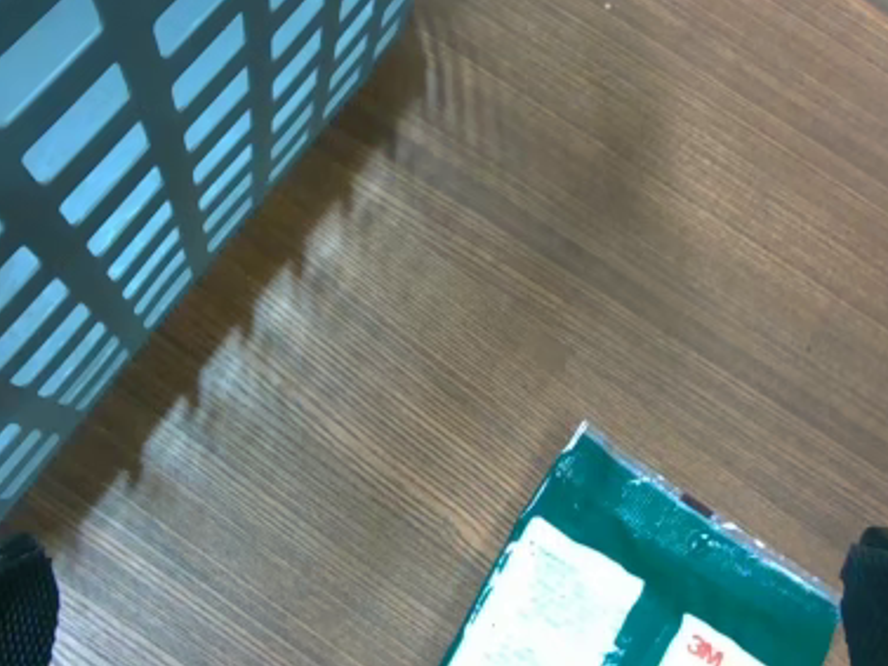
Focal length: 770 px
| required lateral move for the grey basket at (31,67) | left |
| gripper advance to level with the grey basket (millimeters) | 61 |
